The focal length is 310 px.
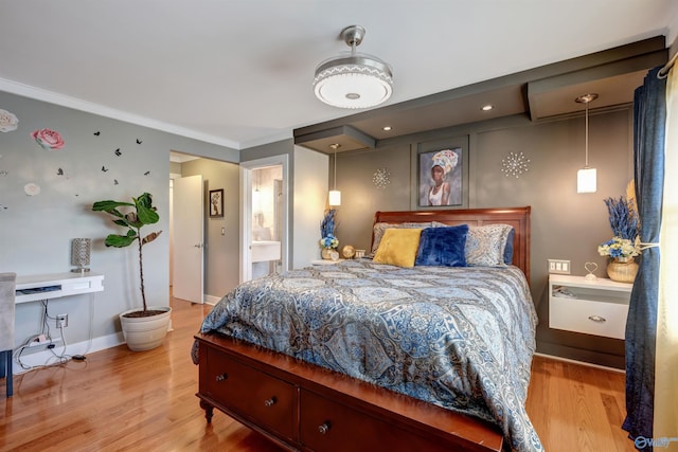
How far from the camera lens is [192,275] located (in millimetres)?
4879

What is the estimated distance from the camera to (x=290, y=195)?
155 inches

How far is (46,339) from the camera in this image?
9.05 ft

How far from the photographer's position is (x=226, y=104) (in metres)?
3.05

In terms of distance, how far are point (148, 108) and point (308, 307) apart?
2878 millimetres

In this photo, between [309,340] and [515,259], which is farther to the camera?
[515,259]

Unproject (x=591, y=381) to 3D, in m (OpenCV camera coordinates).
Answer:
(2.01, 1.24, 2.46)

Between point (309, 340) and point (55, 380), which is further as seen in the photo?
point (55, 380)

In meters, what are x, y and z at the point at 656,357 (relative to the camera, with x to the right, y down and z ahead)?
(1.72, 0.71, 1.67)

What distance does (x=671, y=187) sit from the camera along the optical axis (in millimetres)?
1710

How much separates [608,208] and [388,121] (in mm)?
2126

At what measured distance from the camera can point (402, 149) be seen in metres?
3.81

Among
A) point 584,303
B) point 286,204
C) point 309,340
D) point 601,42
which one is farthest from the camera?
point 286,204

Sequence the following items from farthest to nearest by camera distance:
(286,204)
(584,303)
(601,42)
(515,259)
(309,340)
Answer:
(286,204)
(515,259)
(584,303)
(601,42)
(309,340)

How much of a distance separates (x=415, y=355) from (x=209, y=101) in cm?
289

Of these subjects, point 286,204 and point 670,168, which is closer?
point 670,168

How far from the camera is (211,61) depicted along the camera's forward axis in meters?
2.27

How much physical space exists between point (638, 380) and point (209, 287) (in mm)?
4867

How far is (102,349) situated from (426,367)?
338cm

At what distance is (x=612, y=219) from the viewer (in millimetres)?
2555

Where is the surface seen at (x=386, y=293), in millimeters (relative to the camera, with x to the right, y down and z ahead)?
(246, 354, 1616)

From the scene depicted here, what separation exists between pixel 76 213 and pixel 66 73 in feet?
4.16

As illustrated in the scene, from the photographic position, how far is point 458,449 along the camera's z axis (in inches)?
42.0
